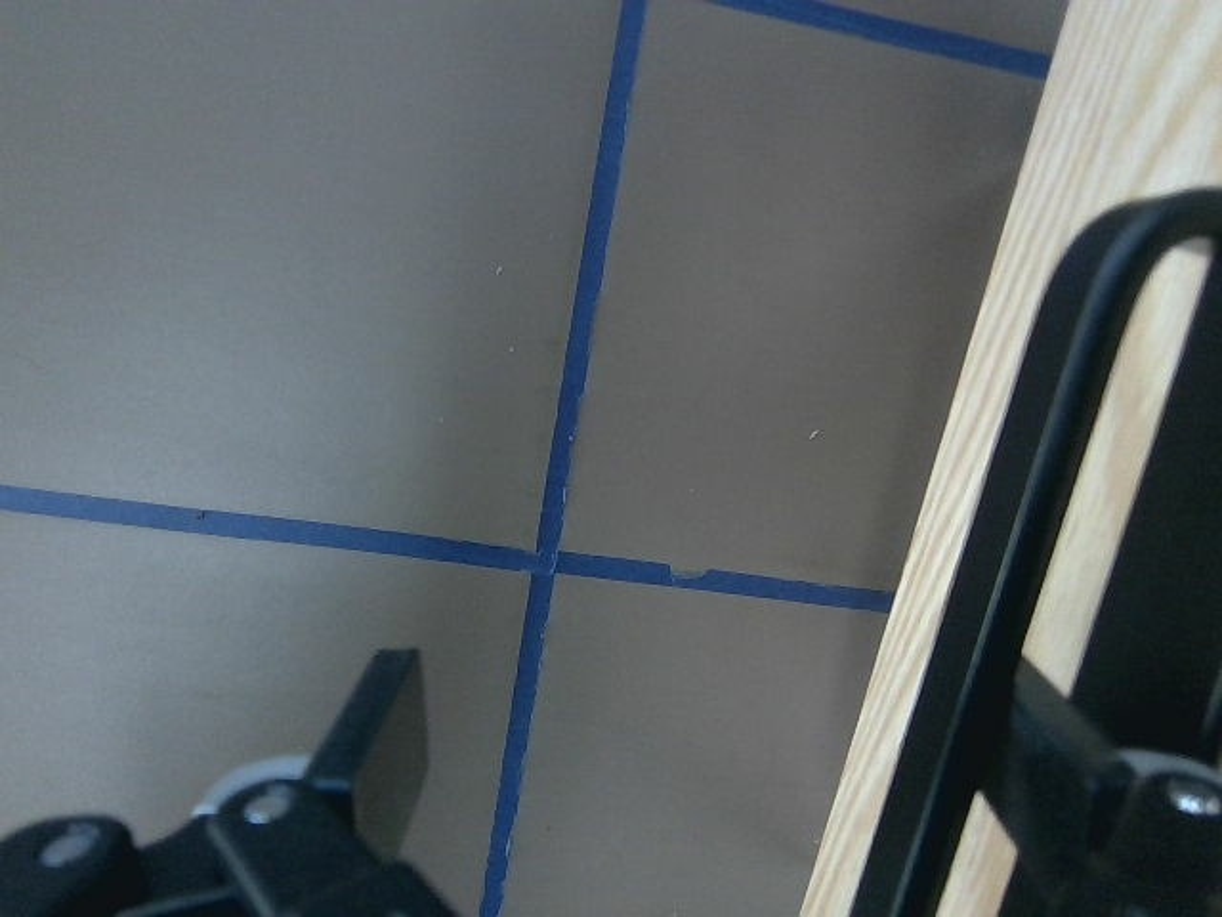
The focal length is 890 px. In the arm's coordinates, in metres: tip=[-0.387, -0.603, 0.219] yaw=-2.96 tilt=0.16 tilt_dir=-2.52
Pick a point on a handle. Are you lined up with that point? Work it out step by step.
Handle: at (1012, 575)
Where the gripper would land: (588, 478)
Offset right in the image ≈ 0.037 m
Offset up in the image ≈ 0.027 m (as if seen from straight overhead; perspective puts the point's pixel below the landing spot)
Image right, in the arm's axes = (cos(yaw), sin(yaw)) = (cos(-2.96), sin(-2.96)) = (-0.984, -0.181)
Image up, in the arm's axes = (-sin(yaw), cos(yaw)) = (0.181, -0.984)
Move = offset right × image right + offset up × image up = 0.037 × (-0.984, -0.181) + 0.027 × (0.181, -0.984) = (-0.032, -0.033) m
Target = tip + move = (-0.387, -0.603) + (-0.032, -0.033) = (-0.419, -0.636) m
Distance to move = √((-0.032)² + (-0.033)²) = 0.046 m
Lined up (within 0.02 m)? 0.046 ≥ 0.02, so no
